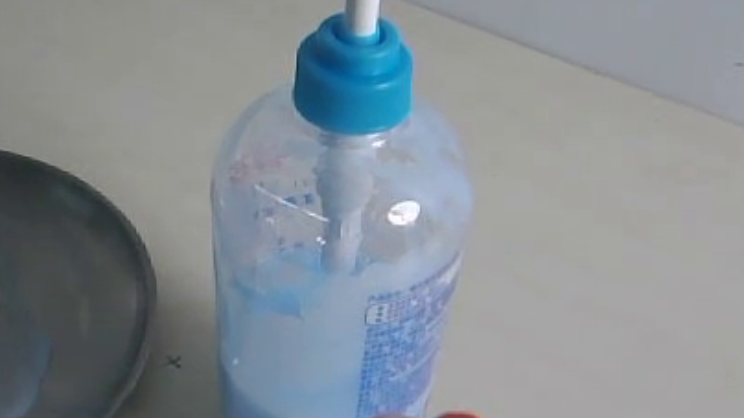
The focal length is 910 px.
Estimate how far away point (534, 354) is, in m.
0.463
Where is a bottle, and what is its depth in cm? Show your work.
Location: (339, 181)
Opposite edges: (212, 192), (470, 192)
Apparent size = 470 - 212 = 258 px
Actual size ≈ 8.1 cm
Distance = focal length × actual size / apparent size = 910 × 8.1 / 258 = 28.6 cm
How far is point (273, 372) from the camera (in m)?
0.304
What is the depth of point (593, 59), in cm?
65.5
